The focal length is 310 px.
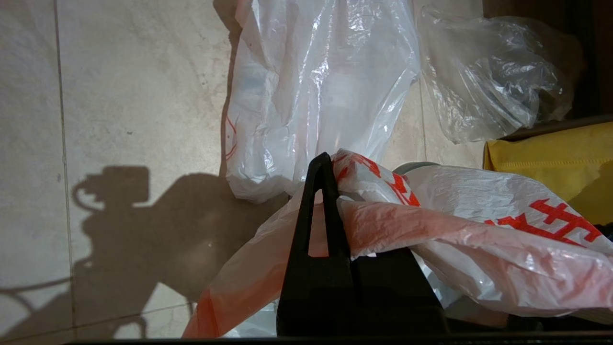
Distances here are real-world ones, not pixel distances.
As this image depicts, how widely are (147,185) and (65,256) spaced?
132mm

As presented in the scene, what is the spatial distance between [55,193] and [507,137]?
32.14 inches

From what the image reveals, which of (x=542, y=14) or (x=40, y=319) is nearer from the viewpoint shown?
(x=40, y=319)

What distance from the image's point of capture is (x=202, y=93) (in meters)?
0.474

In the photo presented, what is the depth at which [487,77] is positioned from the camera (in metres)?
0.603

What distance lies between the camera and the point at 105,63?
0.426m

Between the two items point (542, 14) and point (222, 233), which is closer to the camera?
point (222, 233)

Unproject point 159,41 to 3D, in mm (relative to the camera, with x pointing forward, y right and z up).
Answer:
(454, -218, 201)

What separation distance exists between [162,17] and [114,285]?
0.389m

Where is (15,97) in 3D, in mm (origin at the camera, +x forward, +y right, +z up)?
(386, -366, 102)

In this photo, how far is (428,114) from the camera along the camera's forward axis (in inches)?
25.34

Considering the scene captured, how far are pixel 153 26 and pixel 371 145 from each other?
364 mm

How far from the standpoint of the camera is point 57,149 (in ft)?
1.313

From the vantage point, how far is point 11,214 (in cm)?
37.9

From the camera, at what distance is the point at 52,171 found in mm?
397

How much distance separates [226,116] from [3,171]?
0.929 feet

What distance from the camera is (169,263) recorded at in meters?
0.447

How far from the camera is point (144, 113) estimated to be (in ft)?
1.452

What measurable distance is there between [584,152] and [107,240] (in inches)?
30.73

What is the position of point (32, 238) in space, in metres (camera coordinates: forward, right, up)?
(0.386, -0.344, -0.076)

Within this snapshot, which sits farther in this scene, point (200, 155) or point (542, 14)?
point (542, 14)
